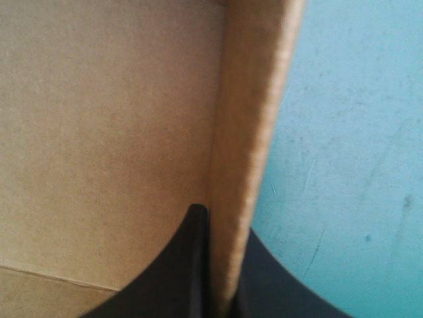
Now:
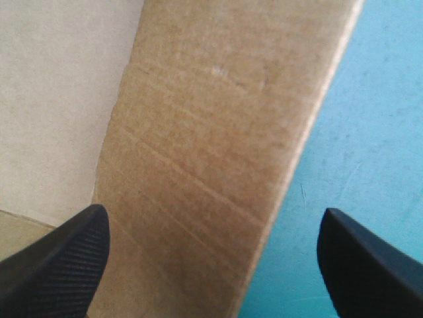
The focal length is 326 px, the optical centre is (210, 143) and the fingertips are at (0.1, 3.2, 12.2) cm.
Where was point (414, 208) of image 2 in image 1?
[368, 191]
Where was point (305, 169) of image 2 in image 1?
[272, 170]
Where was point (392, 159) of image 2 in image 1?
[341, 152]
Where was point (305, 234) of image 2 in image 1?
[280, 224]
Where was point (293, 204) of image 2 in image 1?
[267, 200]
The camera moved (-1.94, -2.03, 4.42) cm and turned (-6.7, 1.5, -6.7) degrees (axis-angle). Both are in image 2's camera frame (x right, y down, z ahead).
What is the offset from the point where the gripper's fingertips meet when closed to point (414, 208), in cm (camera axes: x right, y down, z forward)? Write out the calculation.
Same point in image 1: (368, 191)
Lens distortion: small
Corrected for the turn = (368, 191) rotated by (6.7, -1.5, 6.7) degrees = (351, 169)
Disparity in x = 351 - 414 = -63 px
Pixels from centre = 351 - 210 = 141 px
Depth = (focal length * move right - pixels from centre * move ahead) / disparity = (326 * (-1.94) - 141 * 4.42) / (-63) = (-632.44 - 623.22) / (-63) = -1255.66 / (-63) = 19.9 cm
Right of the camera = (x - centre x) * depth / focal length = (414 - 210) * 19.9 / 326 = 12.5 cm
Down from the camera = (y - centre y) * depth / focal length = (208 - 143) * 19.9 / 326 = 4.0 cm
From the fingertips = (right, down, depth) - fingertips = (12.5, 4.0, 19.9) - (0.1, 3.2, 12.2) = (12.4, 0.8, 7.7) cm
Between the fingers? no
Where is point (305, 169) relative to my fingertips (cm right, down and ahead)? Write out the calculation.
Same point in image 1: (272, 170)
Lens distortion: small
Corrected for the turn = (272, 170) rotated by (6.7, -1.5, 6.7) degrees = (262, 138)
Disparity in x = 262 - 305 = -43 px
Pixels from centre = 262 - 210 = 52 px
Depth = (focal length * move right - pixels from centre * move ahead) / disparity = (326 * (-1.94) - 52 * 4.42) / (-43) = (-632.44 - 229.84) / (-43) = -862.28 / (-43) = 20.1 cm
Right of the camera = (x - centre x) * depth / focal length = (305 - 210) * 20.1 / 326 = 5.9 cm
Down from the camera = (y - centre y) * depth / focal length = (169 - 143) * 20.1 / 326 = 1.6 cm
From the fingertips = (right, down, depth) - fingertips = (5.9, 1.6, 20.1) - (0.1, 3.2, 12.2) = (5.8, -1.6, 7.9) cm
Between the fingers? no
